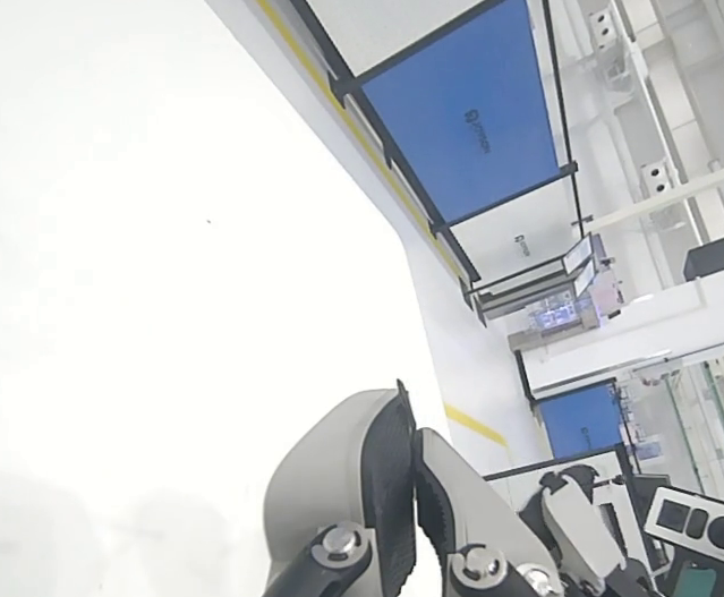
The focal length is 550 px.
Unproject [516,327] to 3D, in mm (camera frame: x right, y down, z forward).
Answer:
(1266, 238, 4149)

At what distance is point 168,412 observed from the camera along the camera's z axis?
0.863ft

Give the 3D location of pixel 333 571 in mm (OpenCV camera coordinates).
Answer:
(-5, 46, 80)

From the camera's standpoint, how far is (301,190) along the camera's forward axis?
20.35 inches

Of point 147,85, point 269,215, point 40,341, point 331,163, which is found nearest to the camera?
point 40,341

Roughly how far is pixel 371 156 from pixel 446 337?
1020 millimetres

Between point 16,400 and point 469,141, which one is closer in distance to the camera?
point 16,400

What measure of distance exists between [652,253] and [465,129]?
7.548 ft

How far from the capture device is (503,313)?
12.900ft

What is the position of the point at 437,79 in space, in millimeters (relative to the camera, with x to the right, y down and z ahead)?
(367, -977, 2666)

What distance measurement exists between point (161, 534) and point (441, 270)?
3.256 m

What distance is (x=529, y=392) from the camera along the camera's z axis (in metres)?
3.828

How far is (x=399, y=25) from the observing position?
2.516 metres

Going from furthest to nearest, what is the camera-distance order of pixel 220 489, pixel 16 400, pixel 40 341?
pixel 220 489 > pixel 40 341 > pixel 16 400

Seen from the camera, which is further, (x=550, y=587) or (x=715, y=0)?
(x=715, y=0)

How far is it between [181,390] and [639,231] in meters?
4.697

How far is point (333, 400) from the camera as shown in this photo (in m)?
0.427

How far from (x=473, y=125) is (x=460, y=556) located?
296.2 cm

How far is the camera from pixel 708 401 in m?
4.123

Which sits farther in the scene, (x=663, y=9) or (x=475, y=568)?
(x=663, y=9)

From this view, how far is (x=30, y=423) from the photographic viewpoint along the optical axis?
201 millimetres

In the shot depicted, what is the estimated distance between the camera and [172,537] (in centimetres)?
22.9

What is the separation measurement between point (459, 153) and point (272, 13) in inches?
43.83
